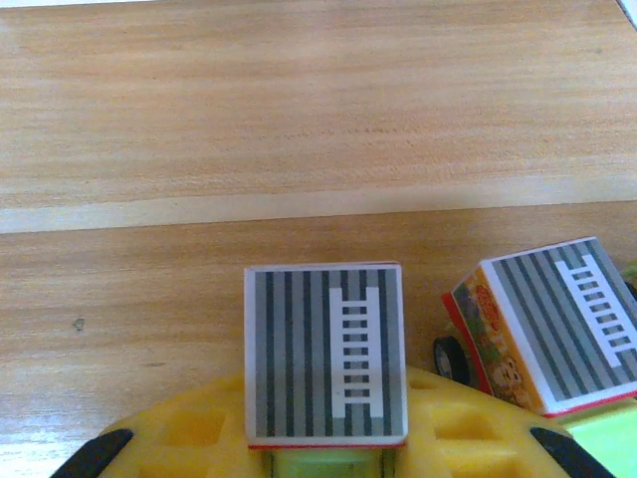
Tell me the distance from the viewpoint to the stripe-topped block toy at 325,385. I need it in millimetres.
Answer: 60 mm.
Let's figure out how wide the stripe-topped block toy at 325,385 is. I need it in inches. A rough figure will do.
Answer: 1 in.
